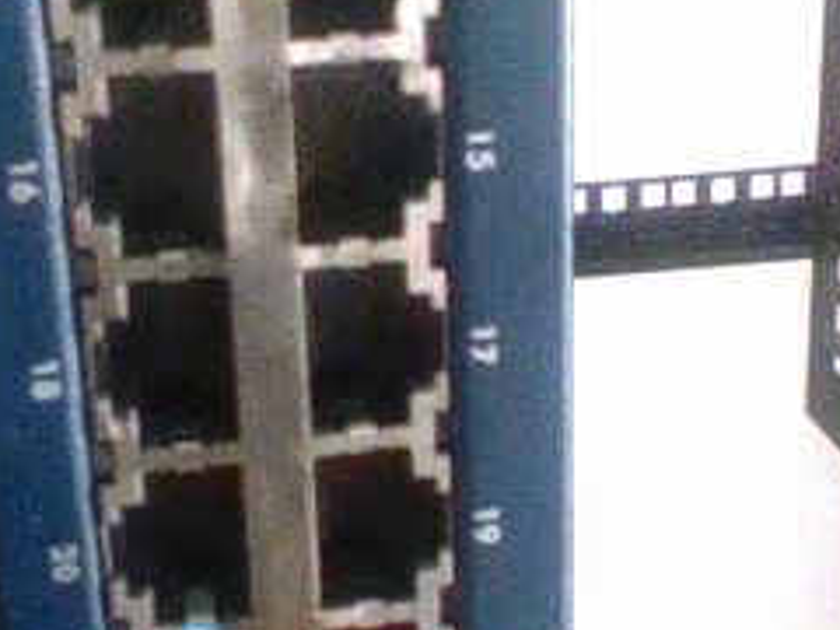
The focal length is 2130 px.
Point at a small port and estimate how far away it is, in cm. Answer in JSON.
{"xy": [386, 523], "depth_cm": 15.9}
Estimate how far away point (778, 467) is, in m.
3.00
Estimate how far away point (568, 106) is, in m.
0.15
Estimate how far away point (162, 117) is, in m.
0.14
